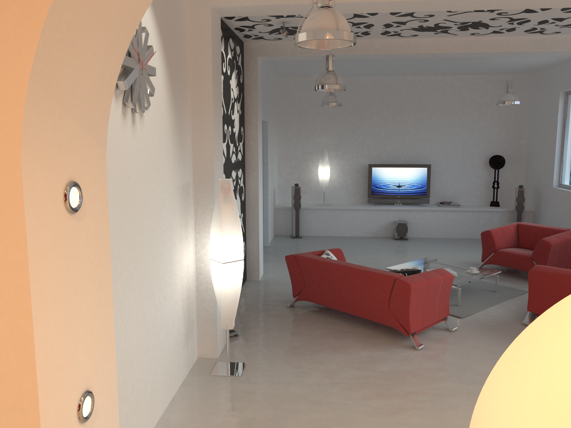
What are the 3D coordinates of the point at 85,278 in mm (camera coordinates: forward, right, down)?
(1681, -661, 213)

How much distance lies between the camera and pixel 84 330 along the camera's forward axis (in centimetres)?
168

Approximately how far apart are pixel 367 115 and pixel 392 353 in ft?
24.0

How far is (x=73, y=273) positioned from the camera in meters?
1.61

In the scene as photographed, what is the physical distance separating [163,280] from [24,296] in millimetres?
2604

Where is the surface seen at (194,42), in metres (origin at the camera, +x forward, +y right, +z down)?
(4.58, -0.82, -1.54)

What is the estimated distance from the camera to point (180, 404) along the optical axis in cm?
414

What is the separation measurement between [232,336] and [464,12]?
4.37m

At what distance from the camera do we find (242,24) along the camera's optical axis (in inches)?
243

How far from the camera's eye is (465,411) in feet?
13.2

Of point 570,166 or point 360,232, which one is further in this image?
point 360,232

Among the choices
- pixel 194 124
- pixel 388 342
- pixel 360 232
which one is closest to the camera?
pixel 194 124

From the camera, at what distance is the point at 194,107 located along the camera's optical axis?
4670 mm

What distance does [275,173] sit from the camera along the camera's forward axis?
37.2 ft

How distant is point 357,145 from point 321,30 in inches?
344

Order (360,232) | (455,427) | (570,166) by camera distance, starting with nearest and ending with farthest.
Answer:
(455,427) < (570,166) < (360,232)

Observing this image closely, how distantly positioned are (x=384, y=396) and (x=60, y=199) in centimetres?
349

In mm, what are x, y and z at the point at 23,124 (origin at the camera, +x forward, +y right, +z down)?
(1315, -677, -232)

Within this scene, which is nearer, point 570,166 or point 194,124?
point 194,124

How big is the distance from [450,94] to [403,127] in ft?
3.97

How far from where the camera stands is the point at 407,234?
10.8 metres

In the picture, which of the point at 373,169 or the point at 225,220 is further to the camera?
the point at 373,169

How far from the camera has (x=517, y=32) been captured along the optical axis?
21.8ft
